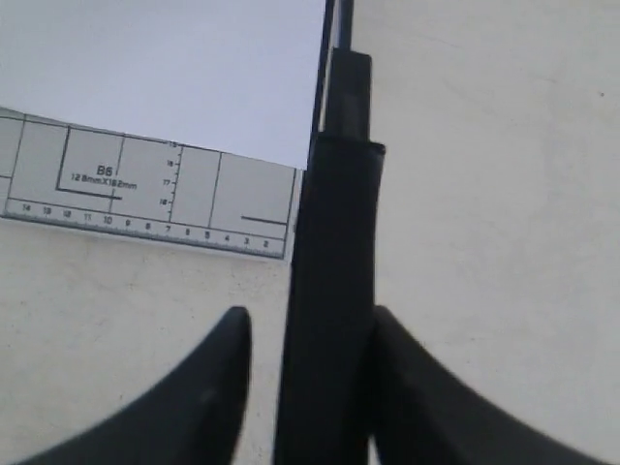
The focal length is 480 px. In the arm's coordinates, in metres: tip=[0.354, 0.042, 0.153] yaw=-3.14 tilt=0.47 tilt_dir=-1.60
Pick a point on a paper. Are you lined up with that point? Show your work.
Paper: at (216, 75)
Spot straight below the gripper: (306, 339)
Offset right in the image ≈ -0.045 m
Offset up in the image ≈ 0.116 m
Image right, in the arm's axes = (cos(yaw), sin(yaw)) = (cos(-3.14), sin(-3.14)) = (-1.000, -0.002)
Image up, in the arm's axes = (-sin(yaw), cos(yaw)) = (0.002, -1.000)
Move = offset right * image right + offset up * image up = -0.045 * (-1.000, -0.002) + 0.116 * (0.002, -1.000) = (0.045, -0.116) m
New position = tip + move = (0.354, 0.042) + (0.045, -0.116) = (0.399, -0.074) m
Distance to move = sqrt(0.045^2 + (-0.116)^2) = 0.124 m
Lined up (within 0.02 m)? 0.124 >= 0.02, so no
